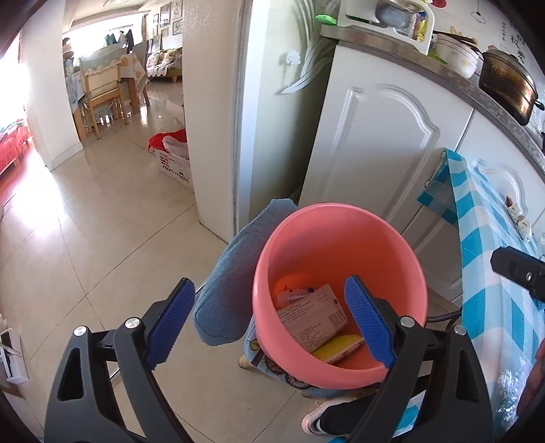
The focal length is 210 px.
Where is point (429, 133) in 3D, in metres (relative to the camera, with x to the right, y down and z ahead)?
(0.417, -0.233, 0.387)

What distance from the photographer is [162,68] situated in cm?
268.2

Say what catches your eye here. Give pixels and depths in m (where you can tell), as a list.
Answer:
- tiled floor [102,238]: 0.761 m
- yellow sponge [337,348]: 0.261 m
- blue cushion [235,279]: 0.232 m
- pink bucket [340,292]
- printed paper packet [312,316]: 0.323 m

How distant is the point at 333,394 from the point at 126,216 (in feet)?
3.56

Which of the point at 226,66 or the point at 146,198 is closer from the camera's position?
the point at 226,66

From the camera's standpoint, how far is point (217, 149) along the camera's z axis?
50.0 centimetres

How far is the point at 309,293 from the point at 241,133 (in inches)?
14.10

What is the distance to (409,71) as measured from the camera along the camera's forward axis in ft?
1.05

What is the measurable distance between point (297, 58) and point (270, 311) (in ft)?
2.00

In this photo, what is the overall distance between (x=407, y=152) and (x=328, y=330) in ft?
1.62

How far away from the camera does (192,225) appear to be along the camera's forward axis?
2.855 ft

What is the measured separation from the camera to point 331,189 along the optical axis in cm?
69.9

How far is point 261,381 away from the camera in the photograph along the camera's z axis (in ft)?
1.66

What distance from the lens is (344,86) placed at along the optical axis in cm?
45.8

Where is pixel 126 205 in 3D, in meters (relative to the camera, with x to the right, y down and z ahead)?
(-0.757, -0.091, 0.917)

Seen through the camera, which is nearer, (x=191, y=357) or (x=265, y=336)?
(x=265, y=336)

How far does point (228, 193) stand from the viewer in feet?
1.89

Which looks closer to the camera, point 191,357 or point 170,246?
point 191,357
